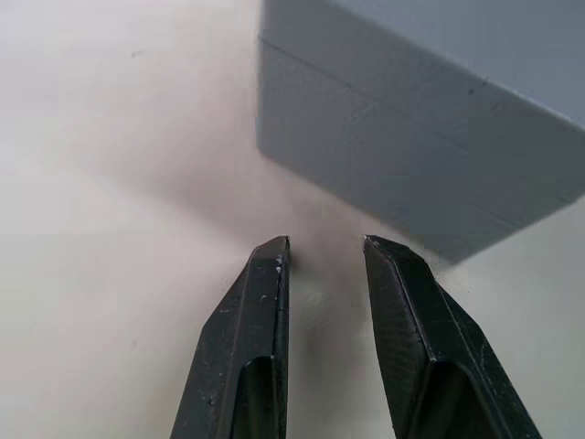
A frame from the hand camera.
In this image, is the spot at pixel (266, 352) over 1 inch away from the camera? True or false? true
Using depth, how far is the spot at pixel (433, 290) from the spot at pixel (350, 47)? 1.9 inches
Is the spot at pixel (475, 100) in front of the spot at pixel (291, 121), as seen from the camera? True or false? true
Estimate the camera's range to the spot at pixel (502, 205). 3.2 inches
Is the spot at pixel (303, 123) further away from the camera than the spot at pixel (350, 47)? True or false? true
